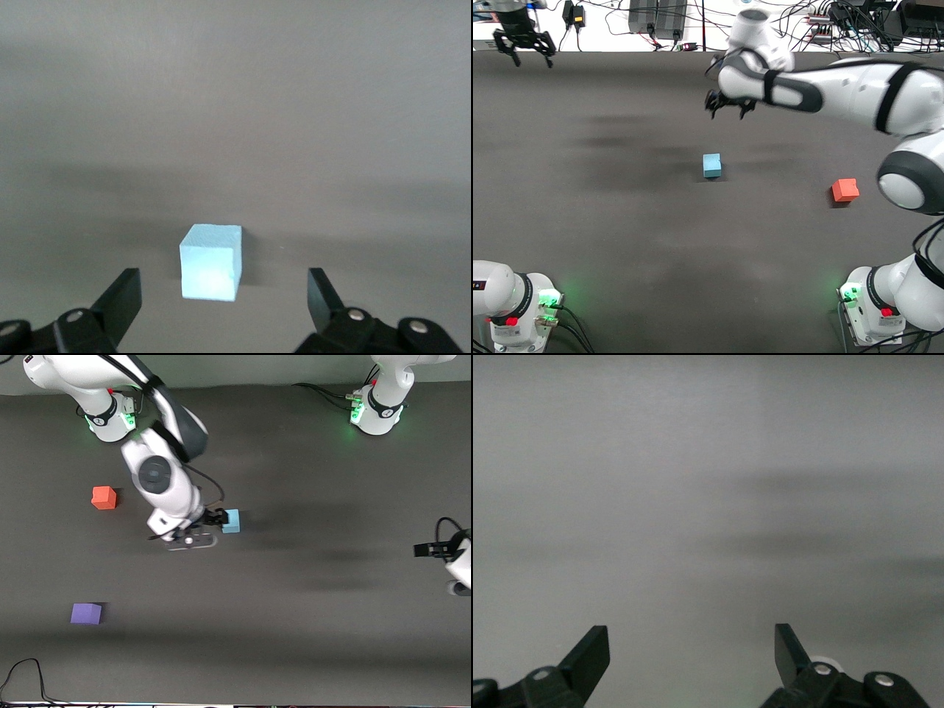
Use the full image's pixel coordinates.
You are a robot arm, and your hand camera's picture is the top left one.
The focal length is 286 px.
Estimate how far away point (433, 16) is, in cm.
27.4
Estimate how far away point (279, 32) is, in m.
0.292
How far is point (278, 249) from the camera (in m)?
0.348
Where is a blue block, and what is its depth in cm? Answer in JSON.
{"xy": [210, 262], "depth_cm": 28.9}
